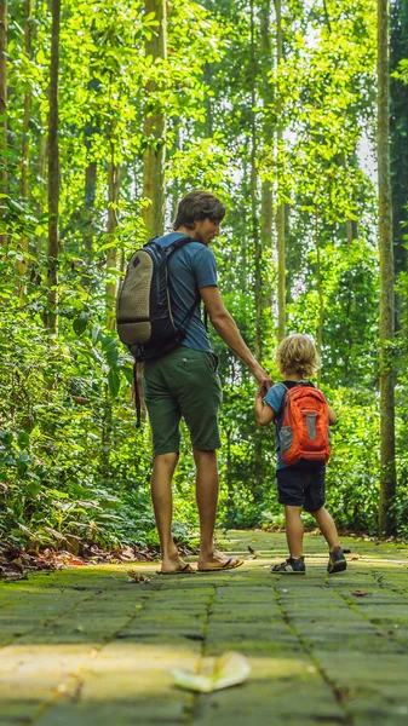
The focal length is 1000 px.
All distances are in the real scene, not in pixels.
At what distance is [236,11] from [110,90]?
20.0 meters

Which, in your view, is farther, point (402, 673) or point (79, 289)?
point (79, 289)

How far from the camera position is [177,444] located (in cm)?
607

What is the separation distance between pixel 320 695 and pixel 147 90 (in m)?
14.5

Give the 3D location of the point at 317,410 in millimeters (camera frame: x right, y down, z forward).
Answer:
(710, 298, 6250)

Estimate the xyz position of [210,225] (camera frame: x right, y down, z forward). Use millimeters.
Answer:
(38, -852, 6215)

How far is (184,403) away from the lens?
5984 millimetres

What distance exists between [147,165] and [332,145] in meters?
9.00

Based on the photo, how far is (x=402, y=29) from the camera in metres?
32.6

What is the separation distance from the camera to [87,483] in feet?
25.2

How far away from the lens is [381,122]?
13.7m

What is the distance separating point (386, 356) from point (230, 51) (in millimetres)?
19107

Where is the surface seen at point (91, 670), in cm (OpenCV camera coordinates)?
(-30, 83, 269)

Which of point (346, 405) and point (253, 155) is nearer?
point (346, 405)

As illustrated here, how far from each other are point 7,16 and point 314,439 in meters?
6.38

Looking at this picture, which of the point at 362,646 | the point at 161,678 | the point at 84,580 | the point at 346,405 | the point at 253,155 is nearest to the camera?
the point at 161,678

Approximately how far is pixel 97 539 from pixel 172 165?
11.9 metres

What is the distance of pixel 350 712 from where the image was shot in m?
2.19

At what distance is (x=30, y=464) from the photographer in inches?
236

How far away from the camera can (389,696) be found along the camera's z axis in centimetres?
237

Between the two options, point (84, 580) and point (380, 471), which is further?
point (380, 471)

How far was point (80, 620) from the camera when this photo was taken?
371 centimetres

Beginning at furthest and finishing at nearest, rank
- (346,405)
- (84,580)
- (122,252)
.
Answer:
(346,405) > (122,252) > (84,580)
